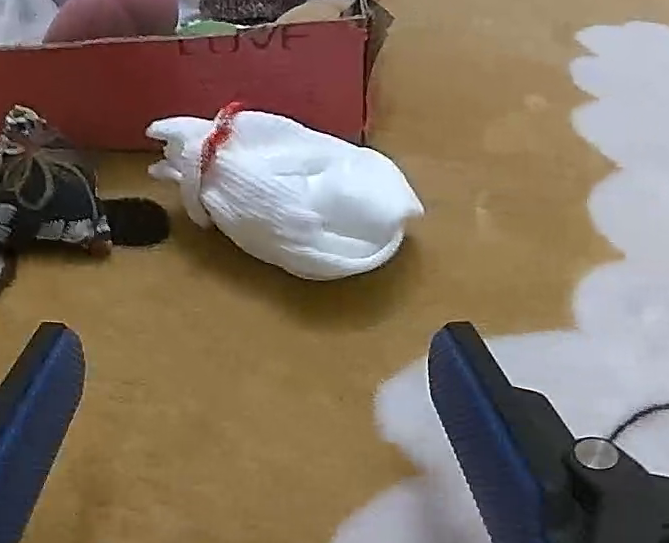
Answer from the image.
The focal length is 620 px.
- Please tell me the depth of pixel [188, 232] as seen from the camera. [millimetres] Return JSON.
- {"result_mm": 197}
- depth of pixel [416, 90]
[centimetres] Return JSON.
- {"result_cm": 25.5}
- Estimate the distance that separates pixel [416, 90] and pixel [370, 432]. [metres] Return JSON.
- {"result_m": 0.159}
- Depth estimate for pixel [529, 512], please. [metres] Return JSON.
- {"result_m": 0.076}
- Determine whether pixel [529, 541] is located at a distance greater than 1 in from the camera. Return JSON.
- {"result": true}
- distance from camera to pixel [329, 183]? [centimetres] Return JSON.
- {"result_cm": 16.4}
